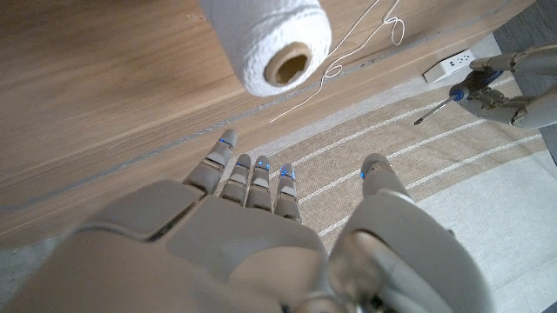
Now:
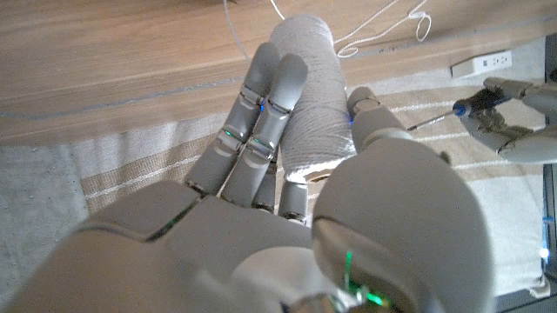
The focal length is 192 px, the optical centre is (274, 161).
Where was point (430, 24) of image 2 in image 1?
[404, 27]
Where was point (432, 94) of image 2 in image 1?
[415, 100]
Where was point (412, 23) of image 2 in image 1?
[386, 31]
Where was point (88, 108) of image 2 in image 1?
[77, 183]
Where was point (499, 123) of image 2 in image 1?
[500, 98]
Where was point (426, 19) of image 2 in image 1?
[399, 23]
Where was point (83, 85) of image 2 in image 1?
[71, 154]
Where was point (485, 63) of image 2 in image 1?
[452, 64]
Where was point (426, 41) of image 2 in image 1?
[400, 47]
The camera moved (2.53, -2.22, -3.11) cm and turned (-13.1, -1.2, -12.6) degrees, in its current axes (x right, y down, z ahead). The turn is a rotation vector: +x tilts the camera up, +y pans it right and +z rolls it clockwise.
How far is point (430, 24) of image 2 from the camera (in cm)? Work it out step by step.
Match in image 1: (404, 27)
Lens distortion: small, but non-square pixels can throw off triangulation
Depth ≈ 30.6 cm
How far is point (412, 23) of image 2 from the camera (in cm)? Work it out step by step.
Match in image 1: (386, 31)
Lens distortion: small, but non-square pixels can throw off triangulation
Depth ≈ 29.3 cm
